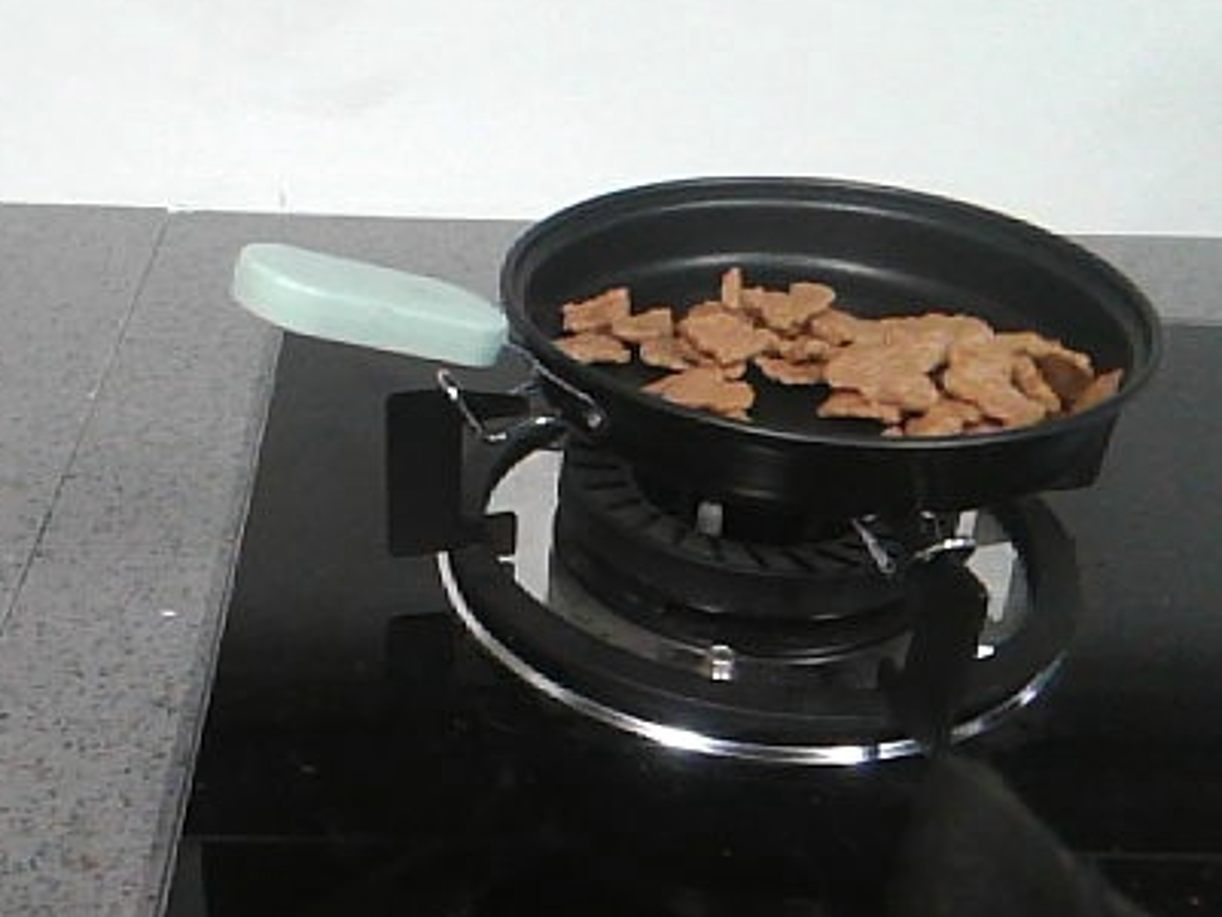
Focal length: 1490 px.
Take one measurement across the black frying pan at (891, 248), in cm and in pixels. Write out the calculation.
Real size ≈ 20.5 cm
Edges: (241, 257), (1136, 392)
Apparent size = √((1136 − 241)² + (392 − 257)²) = 905 px
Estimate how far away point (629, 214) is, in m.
0.45
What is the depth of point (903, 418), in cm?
37.8
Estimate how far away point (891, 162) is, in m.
0.65
